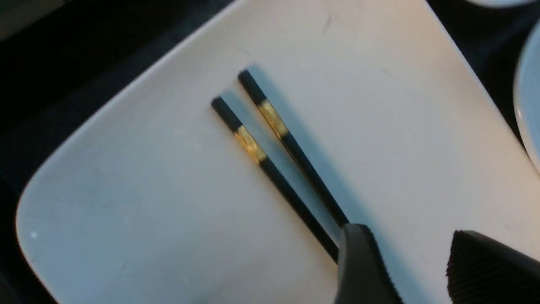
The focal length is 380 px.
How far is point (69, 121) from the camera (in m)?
0.19
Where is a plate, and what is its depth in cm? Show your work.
Pixel: (158, 223)
Edge pixels: (55, 152), (524, 152)
Span in the image = 524 - 55 = 469 px
Physical span ≈ 24.3 cm
Depth = focal length × physical span / span in the image = 380 × 24.3 / 469 = 19.7 cm
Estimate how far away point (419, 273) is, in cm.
21.3
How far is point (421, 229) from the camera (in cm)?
21.2
